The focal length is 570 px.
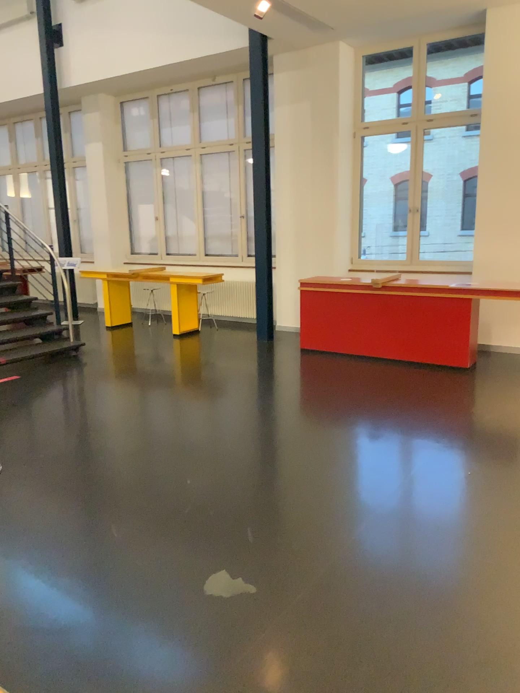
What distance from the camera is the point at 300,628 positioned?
7.38 ft

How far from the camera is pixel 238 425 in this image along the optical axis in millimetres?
4496

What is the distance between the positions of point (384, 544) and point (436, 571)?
0.29 metres

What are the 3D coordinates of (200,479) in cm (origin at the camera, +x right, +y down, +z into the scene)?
(-36, 88, 359)

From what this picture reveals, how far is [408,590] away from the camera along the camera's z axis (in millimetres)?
2465

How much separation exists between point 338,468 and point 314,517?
0.65 meters

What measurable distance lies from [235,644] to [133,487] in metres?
1.50

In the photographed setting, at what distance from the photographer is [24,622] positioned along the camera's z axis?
2.31m

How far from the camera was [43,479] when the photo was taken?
11.9 feet

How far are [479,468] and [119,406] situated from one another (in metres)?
2.95

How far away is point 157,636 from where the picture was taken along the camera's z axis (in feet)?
7.31

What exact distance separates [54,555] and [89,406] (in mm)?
2308

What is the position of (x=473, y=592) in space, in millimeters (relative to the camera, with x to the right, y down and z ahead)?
(911, 1076, 2436)

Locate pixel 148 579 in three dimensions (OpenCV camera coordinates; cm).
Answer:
(-49, 108, 258)

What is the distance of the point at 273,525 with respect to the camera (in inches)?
119

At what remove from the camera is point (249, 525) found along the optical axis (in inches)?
119

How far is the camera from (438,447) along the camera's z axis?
399cm
